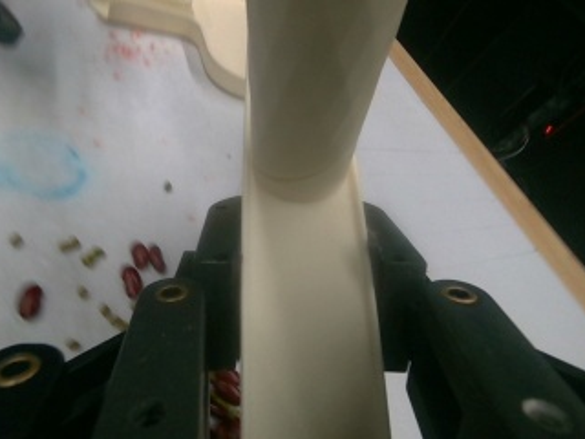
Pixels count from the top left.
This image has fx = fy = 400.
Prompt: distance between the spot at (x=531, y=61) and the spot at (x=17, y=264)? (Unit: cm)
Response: 150.3 cm.

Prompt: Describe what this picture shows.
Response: A black gripper holds a cream-coloured object over a white surface scattered with dark red and small greenish beans, with a blue ring-like mark and red specks nearby.

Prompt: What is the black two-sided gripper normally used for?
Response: Grasping and holding objects

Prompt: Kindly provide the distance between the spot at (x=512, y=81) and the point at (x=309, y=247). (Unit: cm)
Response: 151.4 cm.

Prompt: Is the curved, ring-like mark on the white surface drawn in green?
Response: No, the ring-like mark is blue.

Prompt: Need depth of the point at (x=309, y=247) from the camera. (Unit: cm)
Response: 8.7 cm.

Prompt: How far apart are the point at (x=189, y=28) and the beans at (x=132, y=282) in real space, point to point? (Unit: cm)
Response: 23.3 cm.

